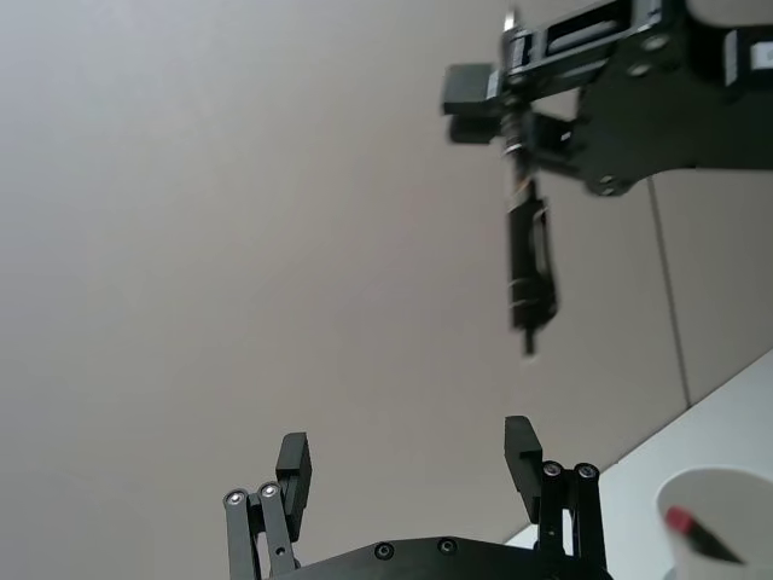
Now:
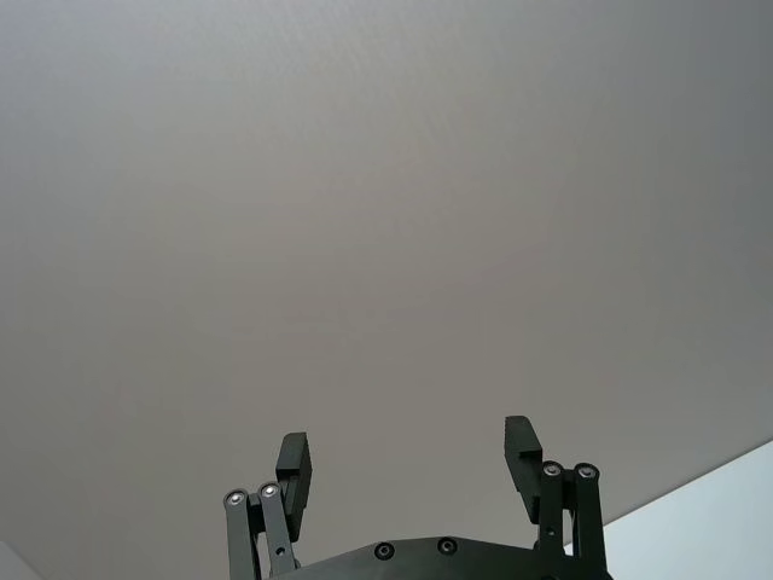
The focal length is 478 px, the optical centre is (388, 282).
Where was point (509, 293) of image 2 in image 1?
[209, 400]
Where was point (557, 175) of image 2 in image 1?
[271, 268]
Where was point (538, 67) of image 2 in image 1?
[252, 150]
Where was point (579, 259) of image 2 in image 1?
[295, 362]
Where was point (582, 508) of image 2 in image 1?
on the gripper
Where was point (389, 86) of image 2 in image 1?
[58, 140]
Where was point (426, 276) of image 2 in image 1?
[97, 378]
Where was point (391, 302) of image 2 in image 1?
[41, 412]
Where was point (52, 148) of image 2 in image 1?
out of view
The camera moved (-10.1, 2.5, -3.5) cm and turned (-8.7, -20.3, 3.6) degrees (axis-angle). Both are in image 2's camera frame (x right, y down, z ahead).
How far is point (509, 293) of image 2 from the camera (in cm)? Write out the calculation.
Same point in image 1: (209, 400)
Lens distortion: small
Corrected for the turn = (209, 400) rotated by (8.7, 20.3, -3.6) degrees = (393, 325)
Disparity in x = 393 − 509 = -116 px
Pixels from centre = 393 − 388 = 5 px
Depth = (focal length × move right − pixels from centre × move ahead) / disparity = (478 × (-10.1) − 5 × (-3.5)) / (-116) = (-4827.8 − (-17.5)) / (-116) = -4810.3 / (-116) = 41.5 cm
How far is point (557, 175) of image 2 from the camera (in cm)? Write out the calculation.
Same point in image 1: (271, 268)
Lens distortion: small
Corrected for the turn = (271, 268) rotated by (8.7, 20.3, -3.6) degrees = (440, 197)
Disparity in x = 440 − 557 = -117 px
Pixels from centre = 440 − 388 = 52 px
Depth = (focal length × move right − pixels from centre × move ahead) / disparity = (478 × (-10.1) − 52 × (-3.5)) / (-117) = (-4827.8 − (-182)) / (-117) = -4645.8 / (-117) = 39.7 cm
